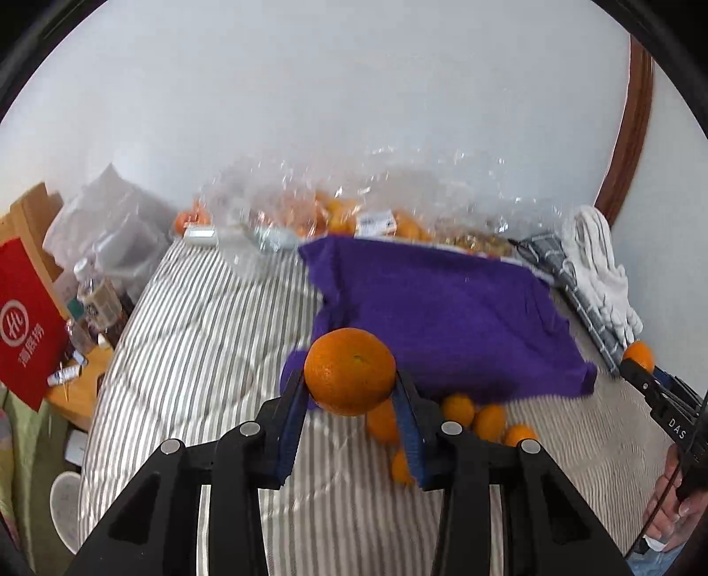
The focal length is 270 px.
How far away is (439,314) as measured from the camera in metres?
0.317

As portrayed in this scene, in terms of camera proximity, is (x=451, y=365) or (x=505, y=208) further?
(x=505, y=208)

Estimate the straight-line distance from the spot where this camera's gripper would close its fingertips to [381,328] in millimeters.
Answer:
163

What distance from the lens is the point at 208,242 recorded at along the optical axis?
34.3cm

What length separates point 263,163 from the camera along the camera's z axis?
0.349 m

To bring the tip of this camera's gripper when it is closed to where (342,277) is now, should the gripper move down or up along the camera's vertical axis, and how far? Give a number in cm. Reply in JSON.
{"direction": "up", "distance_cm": 7.1}

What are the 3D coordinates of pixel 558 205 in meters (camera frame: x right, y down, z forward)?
(0.409, -0.200, 0.392)

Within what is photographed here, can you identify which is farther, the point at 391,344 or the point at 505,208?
the point at 505,208

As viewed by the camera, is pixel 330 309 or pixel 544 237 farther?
pixel 544 237

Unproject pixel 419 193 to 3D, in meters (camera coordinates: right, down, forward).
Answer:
(0.112, -0.184, 0.407)

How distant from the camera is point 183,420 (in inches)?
7.51

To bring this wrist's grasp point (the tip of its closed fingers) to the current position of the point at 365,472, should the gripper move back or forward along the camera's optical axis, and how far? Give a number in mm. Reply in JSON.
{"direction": "forward", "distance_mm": 58}

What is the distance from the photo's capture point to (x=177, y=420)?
189 mm

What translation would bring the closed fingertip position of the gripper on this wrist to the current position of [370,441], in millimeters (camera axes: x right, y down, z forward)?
(17, 77, 79)

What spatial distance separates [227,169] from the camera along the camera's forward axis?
310mm

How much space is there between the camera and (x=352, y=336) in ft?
0.382

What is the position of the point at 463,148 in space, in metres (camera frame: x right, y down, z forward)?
(0.200, -0.280, 0.391)

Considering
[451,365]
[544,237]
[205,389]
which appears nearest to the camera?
[205,389]

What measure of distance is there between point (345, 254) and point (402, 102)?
288mm

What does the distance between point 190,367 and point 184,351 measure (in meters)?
0.023

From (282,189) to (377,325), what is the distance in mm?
234

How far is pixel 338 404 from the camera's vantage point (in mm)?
106

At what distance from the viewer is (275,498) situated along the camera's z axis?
0.163 m

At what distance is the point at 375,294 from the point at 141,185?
0.517 m

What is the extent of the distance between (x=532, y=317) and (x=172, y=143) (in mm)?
670

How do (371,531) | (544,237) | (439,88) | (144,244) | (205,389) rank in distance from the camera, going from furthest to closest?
(544,237), (144,244), (439,88), (205,389), (371,531)

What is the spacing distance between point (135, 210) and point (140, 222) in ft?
0.093
